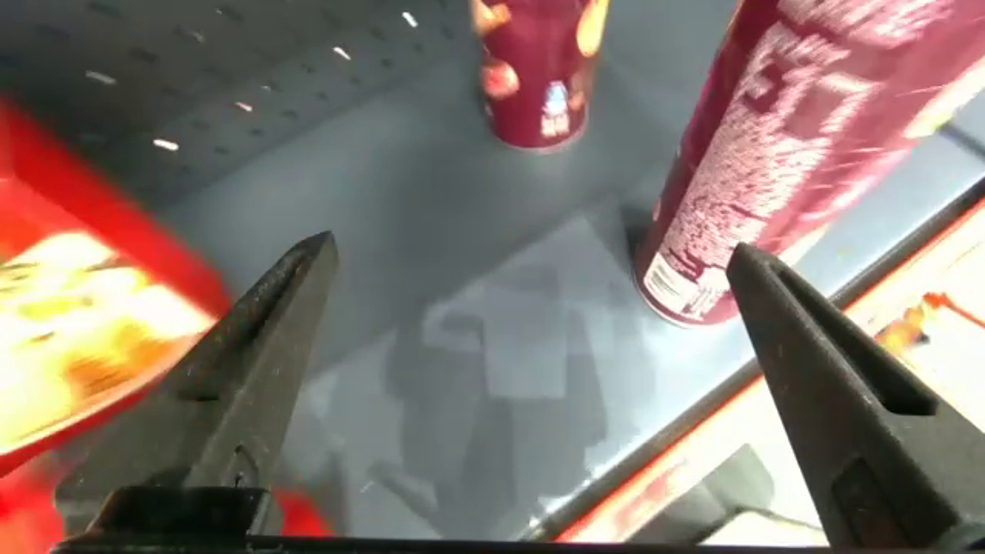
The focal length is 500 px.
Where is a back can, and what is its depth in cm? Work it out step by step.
Location: (530, 77)
Edge pixels: (482, 75), (593, 75)
Size in the image = 593 - 482 = 111 px
Actual size: about 6.5 cm
Distance = focal length * actual size / size in the image = 500 * 6.5 / 111 = 29.3 cm
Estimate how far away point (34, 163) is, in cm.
17.6
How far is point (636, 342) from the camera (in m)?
0.269
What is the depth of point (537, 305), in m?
0.282
